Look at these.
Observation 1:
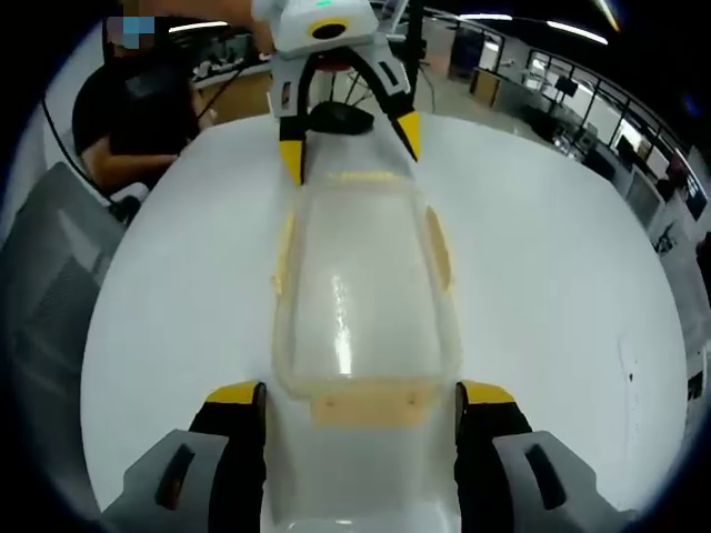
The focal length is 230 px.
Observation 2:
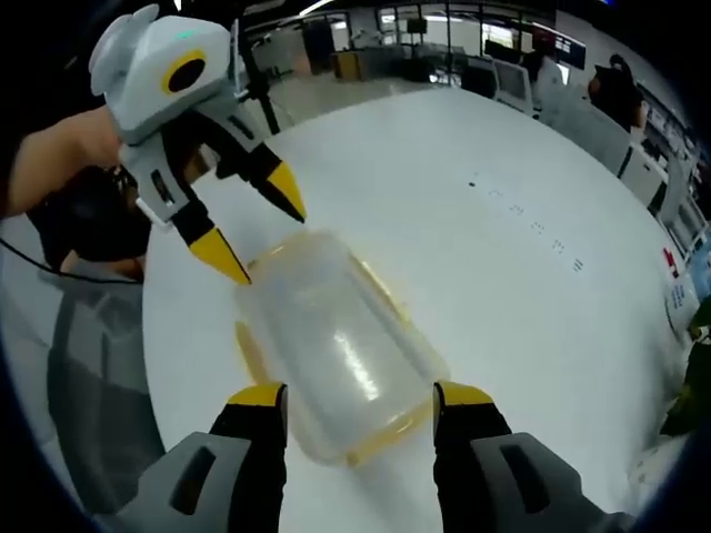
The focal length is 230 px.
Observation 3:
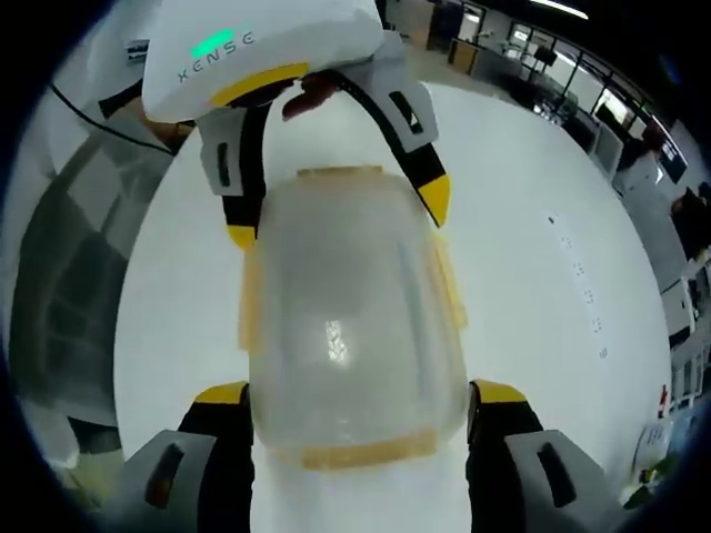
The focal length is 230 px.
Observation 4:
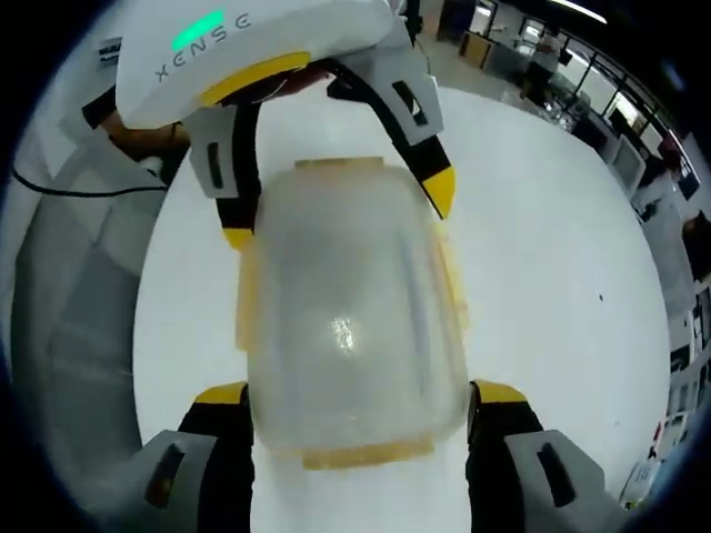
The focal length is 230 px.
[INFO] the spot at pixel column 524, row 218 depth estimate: 236 millimetres
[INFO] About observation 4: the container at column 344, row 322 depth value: 144 millimetres
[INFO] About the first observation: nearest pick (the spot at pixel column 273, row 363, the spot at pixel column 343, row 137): The spot at pixel column 273, row 363
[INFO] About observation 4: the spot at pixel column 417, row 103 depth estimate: 83 millimetres
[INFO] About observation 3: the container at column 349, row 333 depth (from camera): 142 millimetres
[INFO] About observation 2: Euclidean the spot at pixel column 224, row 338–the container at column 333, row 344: 136 millimetres
